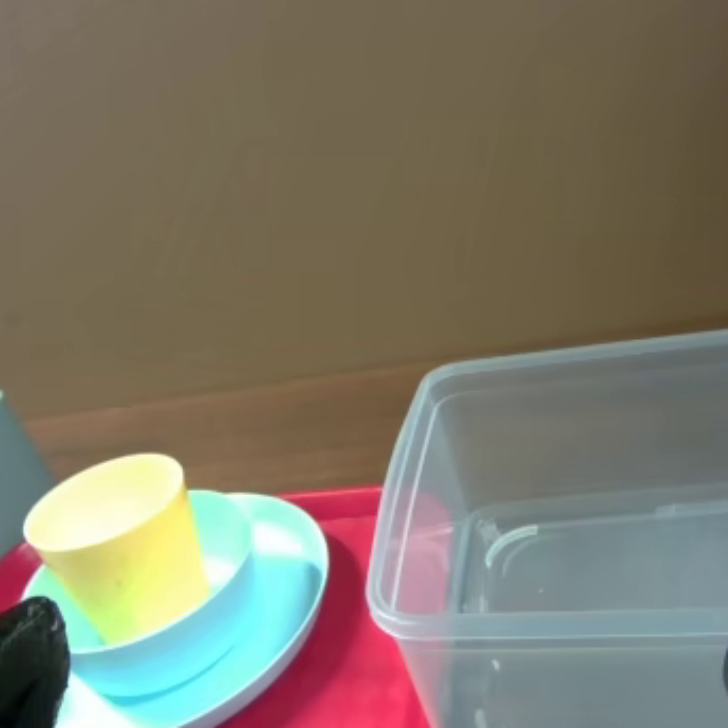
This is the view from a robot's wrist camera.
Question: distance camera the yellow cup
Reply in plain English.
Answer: Roughly 29.8 cm from the viewpoint.

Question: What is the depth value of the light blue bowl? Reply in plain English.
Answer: It's roughly 30.4 cm from the lens.

